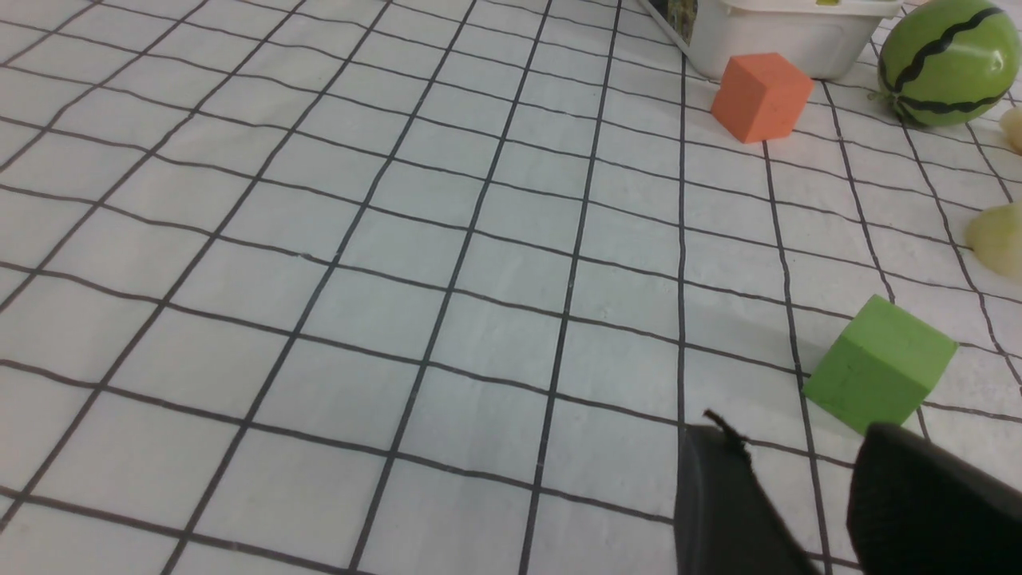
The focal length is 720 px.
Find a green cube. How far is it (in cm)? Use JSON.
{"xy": [878, 362], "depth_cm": 25.6}
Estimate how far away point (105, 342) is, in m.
0.24
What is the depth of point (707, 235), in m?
0.35
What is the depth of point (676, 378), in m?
0.28
